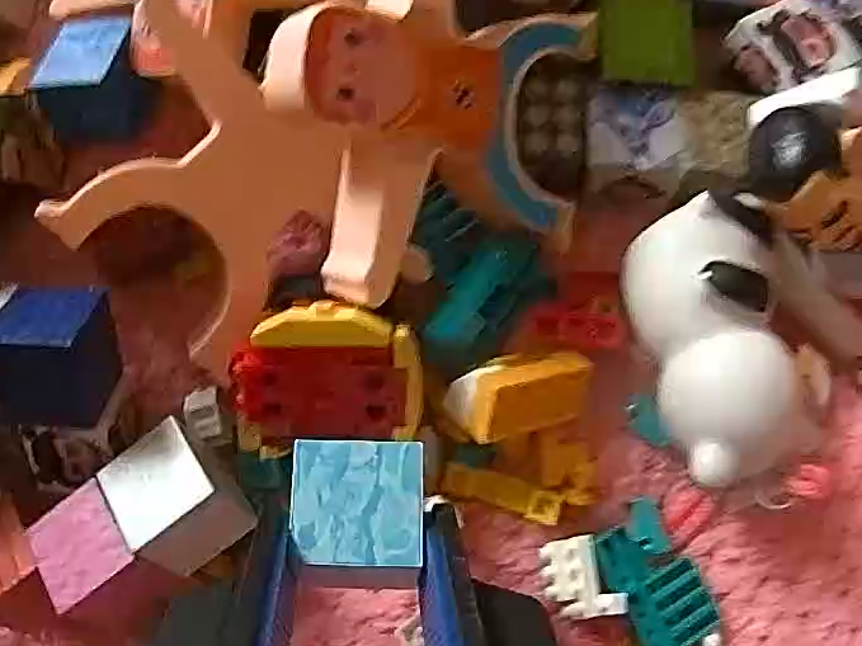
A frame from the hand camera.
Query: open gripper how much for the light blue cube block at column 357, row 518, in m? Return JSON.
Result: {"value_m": 0.021}
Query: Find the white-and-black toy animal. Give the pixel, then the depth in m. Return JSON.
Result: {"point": [725, 334], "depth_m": 0.131}
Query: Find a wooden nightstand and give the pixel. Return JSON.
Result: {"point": null}
